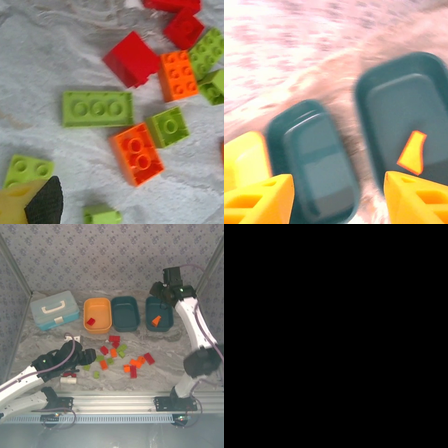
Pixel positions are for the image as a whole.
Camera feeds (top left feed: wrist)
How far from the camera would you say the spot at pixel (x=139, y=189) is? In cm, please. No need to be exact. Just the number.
27
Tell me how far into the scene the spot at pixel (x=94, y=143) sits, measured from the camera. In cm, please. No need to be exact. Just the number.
26
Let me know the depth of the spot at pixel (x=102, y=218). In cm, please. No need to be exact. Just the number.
22
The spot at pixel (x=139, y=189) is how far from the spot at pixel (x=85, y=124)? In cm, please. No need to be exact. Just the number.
8
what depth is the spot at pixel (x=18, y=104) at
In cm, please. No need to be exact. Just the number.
25
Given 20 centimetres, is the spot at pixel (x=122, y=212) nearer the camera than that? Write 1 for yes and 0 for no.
0
